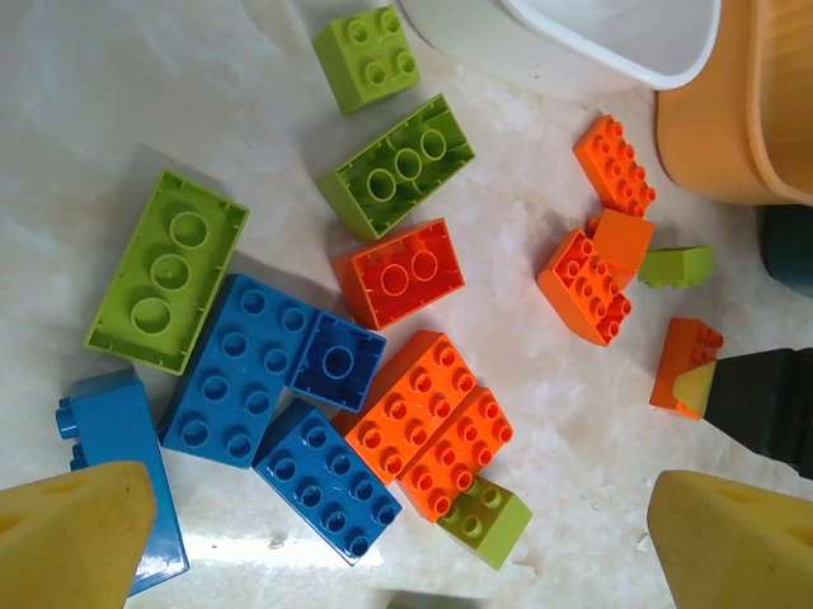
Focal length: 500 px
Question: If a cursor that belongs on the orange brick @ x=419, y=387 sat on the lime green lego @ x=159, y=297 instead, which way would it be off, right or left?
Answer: left

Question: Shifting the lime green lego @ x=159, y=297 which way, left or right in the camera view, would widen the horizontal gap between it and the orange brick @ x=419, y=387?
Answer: left

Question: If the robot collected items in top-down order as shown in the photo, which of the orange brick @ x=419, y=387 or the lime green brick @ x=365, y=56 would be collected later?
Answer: the orange brick

